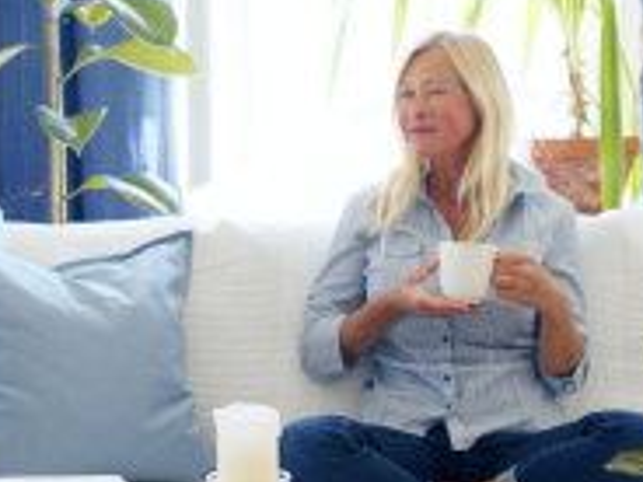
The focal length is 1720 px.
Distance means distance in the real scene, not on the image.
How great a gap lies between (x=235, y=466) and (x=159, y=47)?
167cm

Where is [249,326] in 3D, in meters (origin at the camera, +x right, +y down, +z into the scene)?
(-0.11, 0.13, 2.66)

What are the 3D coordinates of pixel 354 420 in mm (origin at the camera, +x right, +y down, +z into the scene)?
(50, 263, 2546)

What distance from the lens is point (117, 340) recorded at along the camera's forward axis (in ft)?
8.15

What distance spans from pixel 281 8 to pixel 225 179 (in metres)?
0.41

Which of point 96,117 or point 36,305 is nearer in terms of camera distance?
point 36,305

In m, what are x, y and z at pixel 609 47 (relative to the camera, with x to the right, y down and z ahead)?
(0.52, -0.35, 3.07)

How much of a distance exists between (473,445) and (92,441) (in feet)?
1.78

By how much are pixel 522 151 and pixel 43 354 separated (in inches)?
67.6

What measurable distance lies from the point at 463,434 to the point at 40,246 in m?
0.74

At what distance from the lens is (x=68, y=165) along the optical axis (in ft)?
12.1

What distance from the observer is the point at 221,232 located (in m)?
2.71

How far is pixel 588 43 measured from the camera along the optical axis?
3.81m

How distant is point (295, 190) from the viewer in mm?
3918

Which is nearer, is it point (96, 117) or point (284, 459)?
point (284, 459)

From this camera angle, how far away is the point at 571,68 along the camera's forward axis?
320 centimetres

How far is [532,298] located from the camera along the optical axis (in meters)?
2.42

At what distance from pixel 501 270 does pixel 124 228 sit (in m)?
0.65

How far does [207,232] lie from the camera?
2.71 metres

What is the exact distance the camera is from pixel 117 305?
252cm

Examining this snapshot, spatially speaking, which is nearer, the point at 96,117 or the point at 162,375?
the point at 162,375
